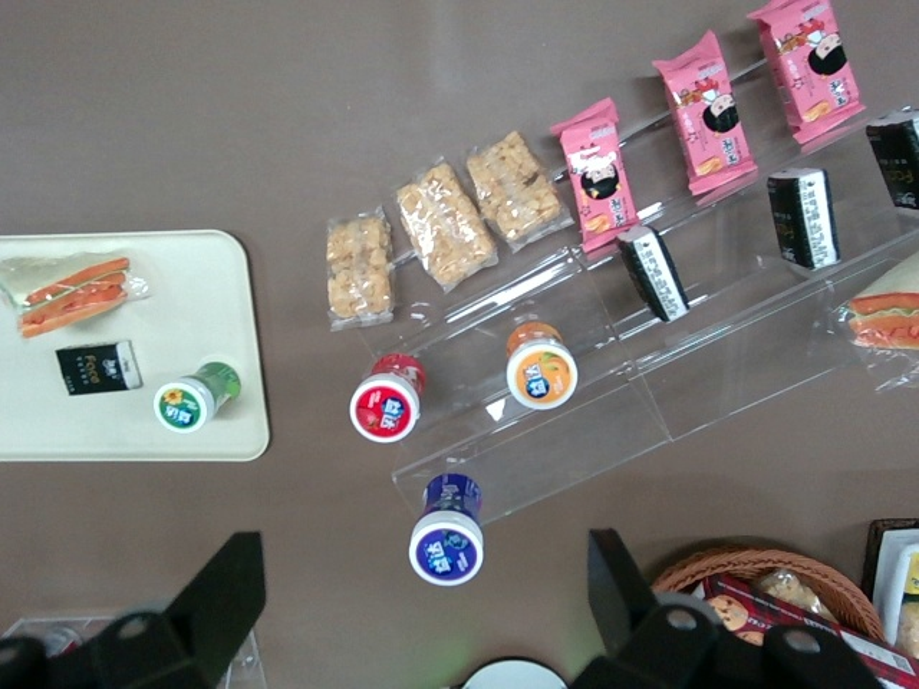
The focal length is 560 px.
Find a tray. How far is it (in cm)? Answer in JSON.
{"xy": [196, 319], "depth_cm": 61.1}
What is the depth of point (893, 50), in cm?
50.6
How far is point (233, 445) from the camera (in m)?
0.646
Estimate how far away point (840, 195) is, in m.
0.535
